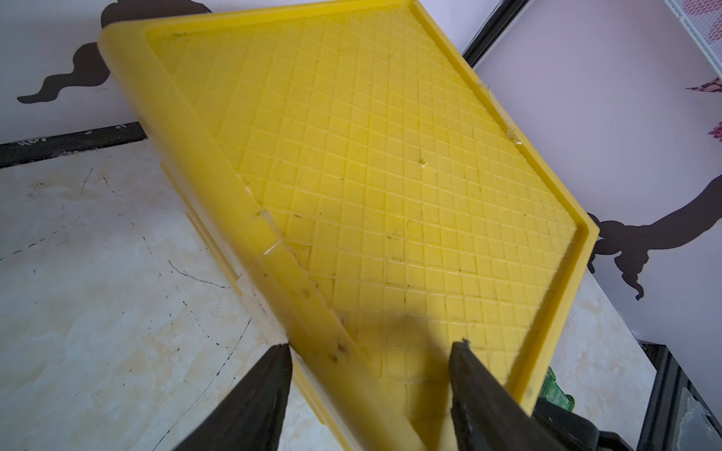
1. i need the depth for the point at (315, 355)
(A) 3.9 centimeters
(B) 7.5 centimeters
B
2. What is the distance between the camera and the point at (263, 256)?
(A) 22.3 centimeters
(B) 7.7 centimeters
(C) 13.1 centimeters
B
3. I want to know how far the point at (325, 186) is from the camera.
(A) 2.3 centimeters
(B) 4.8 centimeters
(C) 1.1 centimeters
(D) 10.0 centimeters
D
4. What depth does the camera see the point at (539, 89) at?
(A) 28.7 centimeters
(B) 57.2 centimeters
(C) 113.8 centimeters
B
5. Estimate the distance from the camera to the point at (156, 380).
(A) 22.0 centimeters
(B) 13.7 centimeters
A
